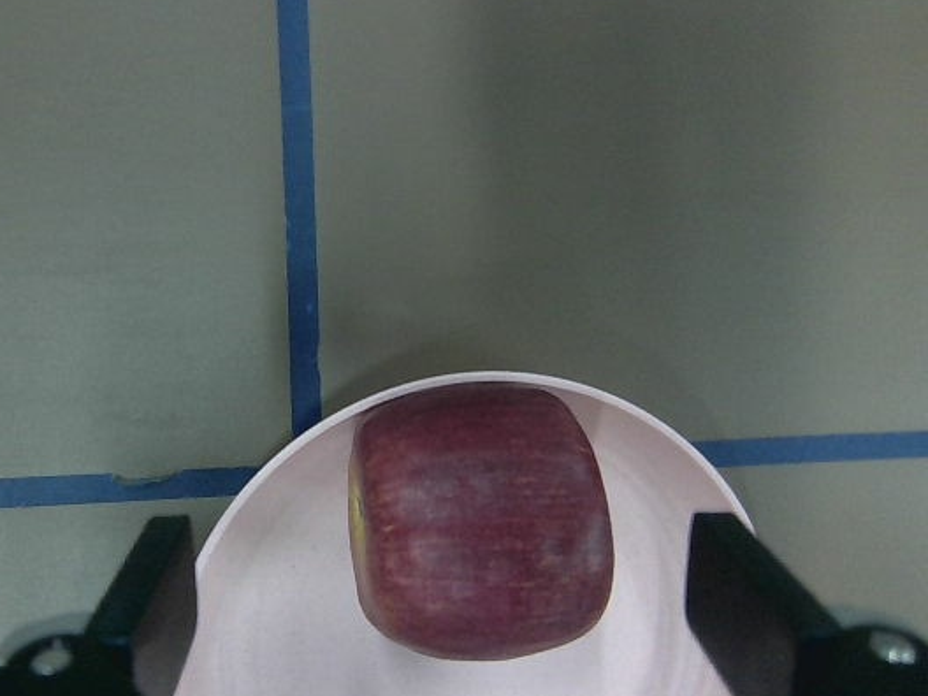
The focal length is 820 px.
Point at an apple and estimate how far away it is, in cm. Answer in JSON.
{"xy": [480, 526], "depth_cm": 20.1}
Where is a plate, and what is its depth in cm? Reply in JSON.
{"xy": [292, 681], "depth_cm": 27.7}
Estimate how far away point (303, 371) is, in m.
0.271
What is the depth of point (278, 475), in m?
0.251
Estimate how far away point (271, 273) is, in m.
0.266
